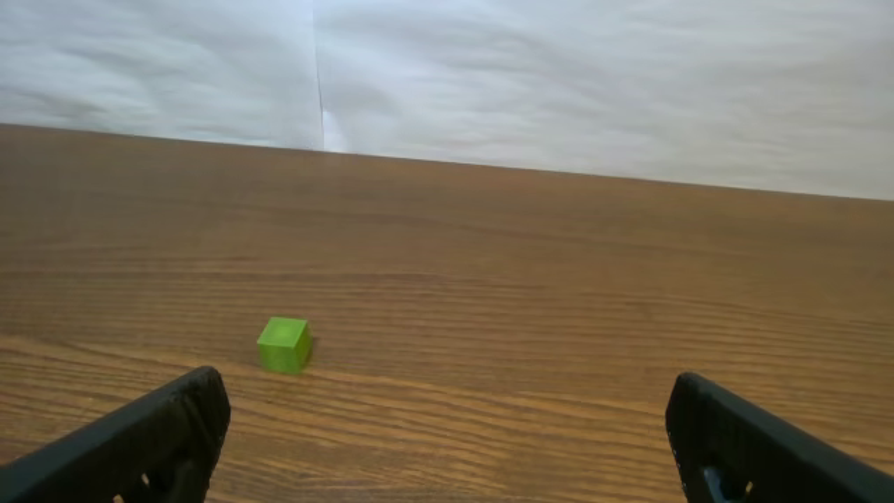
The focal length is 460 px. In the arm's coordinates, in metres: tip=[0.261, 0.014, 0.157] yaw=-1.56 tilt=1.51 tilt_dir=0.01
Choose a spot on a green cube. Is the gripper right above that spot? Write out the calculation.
Green cube: pixel (284, 341)
Spot straight below the gripper: below the image
Offset right in the image ≈ -0.106 m
Offset up in the image ≈ 0.163 m
Image right, in the arm's axes = (cos(yaw), sin(yaw)) = (cos(-1.56), sin(-1.56)) = (0.011, -1.000)
Image up, in the arm's axes = (-sin(yaw), cos(yaw)) = (1.000, 0.011)
Move = offset right · image right + offset up · image up = -0.106 · (0.011, -1.000) + 0.163 · (1.000, 0.011) = (0.162, 0.108) m
New position = tip + move = (0.261, 0.014) + (0.162, 0.108) = (0.423, 0.122) m
Length of the move = √(0.162² + 0.108²) = 0.195 m
Lined up (within 0.02 m)? 0.195 ≥ 0.02, so no
